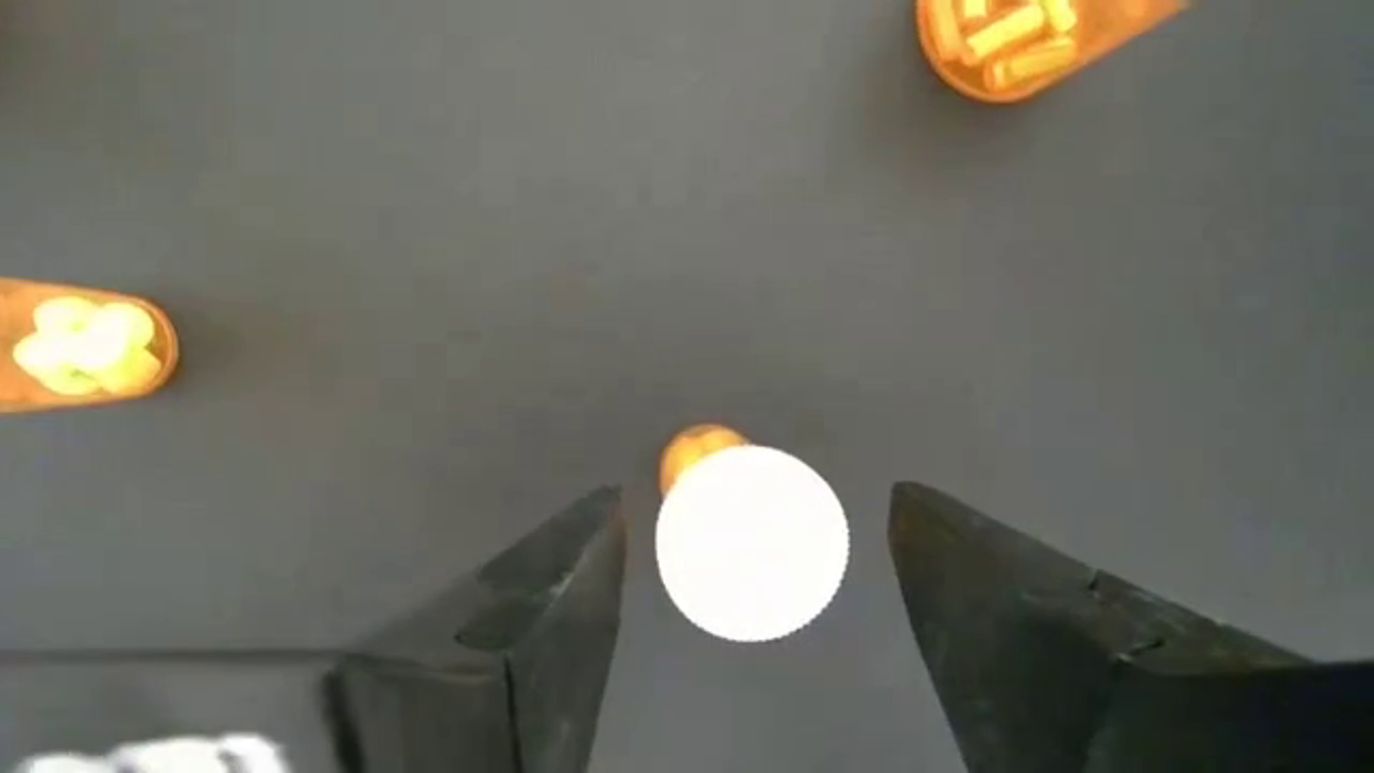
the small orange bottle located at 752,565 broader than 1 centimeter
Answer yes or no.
yes
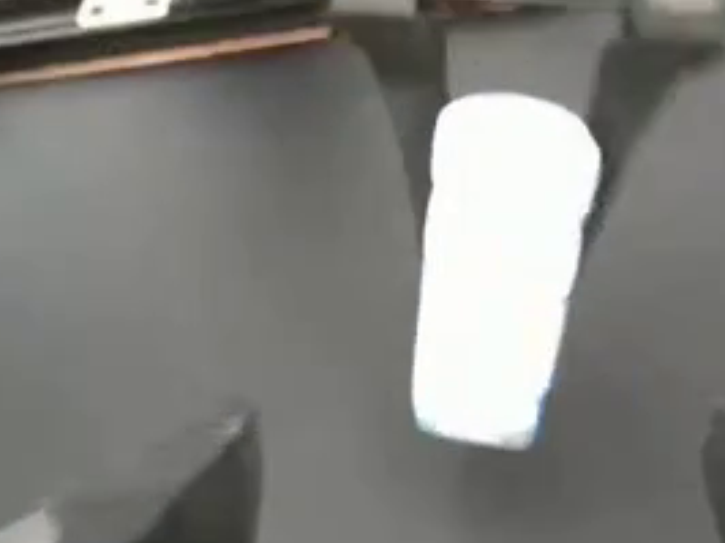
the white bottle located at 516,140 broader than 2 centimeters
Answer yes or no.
yes
